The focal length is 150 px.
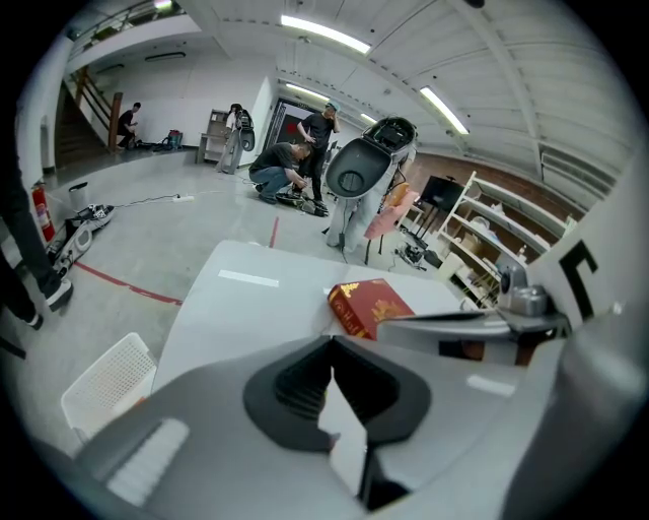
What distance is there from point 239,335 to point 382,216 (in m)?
1.333

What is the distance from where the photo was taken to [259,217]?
142.7 cm

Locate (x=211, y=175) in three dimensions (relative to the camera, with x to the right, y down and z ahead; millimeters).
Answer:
(-1988, -1438, 2034)

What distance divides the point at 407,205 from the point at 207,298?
1.714 metres

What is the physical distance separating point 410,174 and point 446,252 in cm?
304.8

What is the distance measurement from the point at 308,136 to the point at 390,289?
8.529 ft

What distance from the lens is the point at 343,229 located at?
138.0 cm

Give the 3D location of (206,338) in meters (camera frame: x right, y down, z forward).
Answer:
(-0.175, 0.114, 0.170)

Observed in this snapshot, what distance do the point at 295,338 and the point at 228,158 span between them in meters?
3.836

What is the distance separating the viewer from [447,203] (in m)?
2.735

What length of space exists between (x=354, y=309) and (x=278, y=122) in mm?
7060

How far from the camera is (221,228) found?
106.4 centimetres

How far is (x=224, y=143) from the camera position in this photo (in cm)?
248.5

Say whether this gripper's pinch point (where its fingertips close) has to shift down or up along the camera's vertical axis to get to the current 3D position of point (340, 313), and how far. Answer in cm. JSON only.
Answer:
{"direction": "down", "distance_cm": 5.1}

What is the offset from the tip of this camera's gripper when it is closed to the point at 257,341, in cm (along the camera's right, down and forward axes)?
(-11.6, 7.1, 9.3)

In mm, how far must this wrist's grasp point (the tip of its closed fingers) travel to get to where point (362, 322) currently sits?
159

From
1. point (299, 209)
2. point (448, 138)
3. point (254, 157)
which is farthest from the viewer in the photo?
point (254, 157)

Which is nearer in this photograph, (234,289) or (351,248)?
(234,289)

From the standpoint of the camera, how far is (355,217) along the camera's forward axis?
129.6cm

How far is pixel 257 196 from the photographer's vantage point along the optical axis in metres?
1.882

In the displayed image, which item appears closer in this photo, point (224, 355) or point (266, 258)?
point (224, 355)

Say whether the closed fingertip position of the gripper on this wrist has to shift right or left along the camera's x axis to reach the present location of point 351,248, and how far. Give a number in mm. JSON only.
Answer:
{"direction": "right", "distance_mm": 212}

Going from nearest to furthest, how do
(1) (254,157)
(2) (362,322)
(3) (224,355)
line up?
(3) (224,355)
(2) (362,322)
(1) (254,157)

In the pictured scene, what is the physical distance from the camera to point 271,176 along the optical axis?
1.649 m

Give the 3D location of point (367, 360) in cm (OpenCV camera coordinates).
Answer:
(2.1, 5.3, 7.1)

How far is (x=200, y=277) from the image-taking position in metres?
0.240

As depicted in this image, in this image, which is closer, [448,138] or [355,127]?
[448,138]
